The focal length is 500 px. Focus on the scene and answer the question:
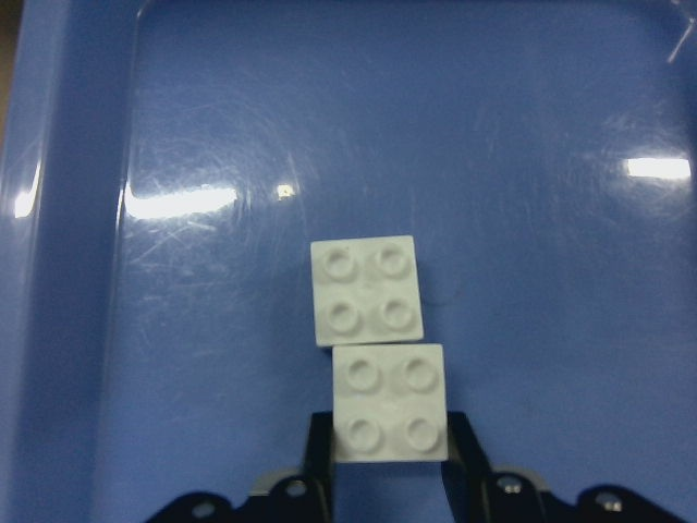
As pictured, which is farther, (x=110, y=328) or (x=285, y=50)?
(x=285, y=50)

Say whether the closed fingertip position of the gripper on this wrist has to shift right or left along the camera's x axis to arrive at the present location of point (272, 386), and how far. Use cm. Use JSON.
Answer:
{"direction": "left", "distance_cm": 3.7}

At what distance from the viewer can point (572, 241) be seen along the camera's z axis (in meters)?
0.176

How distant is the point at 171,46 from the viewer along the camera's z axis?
0.189 meters

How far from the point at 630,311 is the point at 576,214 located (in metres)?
0.038

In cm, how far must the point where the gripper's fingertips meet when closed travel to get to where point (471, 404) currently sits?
3.0

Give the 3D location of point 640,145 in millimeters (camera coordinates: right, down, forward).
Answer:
(105, -42, 185)

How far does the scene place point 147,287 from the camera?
0.552 ft

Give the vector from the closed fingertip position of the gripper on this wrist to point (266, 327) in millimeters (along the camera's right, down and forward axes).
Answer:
(-40, -37, 7)

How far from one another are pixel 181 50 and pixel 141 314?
9.9 cm

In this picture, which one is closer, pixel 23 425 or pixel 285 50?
pixel 23 425

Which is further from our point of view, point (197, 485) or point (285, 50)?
point (285, 50)

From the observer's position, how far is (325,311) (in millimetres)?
149

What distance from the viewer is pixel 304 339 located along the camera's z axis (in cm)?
16.6

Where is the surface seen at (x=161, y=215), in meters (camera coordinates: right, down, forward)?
(-0.067, -0.015, 0.174)

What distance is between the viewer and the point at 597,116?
0.187 metres

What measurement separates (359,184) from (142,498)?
123 mm

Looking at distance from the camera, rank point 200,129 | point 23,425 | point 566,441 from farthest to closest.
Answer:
point 200,129 → point 566,441 → point 23,425

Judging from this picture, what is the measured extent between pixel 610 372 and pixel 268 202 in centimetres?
12.9

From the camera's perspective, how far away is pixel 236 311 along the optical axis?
0.549ft

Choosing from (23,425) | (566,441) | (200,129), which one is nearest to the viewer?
(23,425)

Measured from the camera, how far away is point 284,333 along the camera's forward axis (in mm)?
166

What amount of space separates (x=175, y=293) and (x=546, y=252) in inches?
5.00

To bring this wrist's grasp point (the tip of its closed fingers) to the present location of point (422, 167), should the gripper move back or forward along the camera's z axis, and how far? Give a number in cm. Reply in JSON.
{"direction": "forward", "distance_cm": 2.1}

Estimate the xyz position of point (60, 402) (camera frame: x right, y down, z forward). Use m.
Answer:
(-0.087, 0.043, 0.148)

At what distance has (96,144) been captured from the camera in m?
0.169

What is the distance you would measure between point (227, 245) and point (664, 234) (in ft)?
0.503
